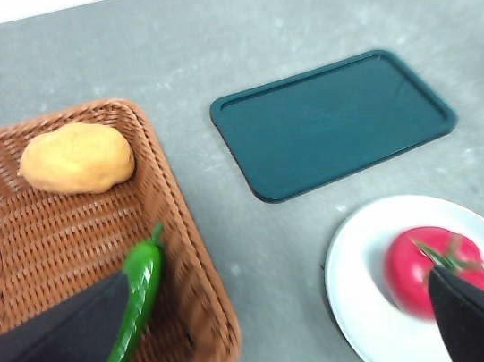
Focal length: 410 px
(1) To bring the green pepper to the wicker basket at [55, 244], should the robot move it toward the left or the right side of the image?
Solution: left
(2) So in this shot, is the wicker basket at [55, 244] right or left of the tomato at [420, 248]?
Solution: left
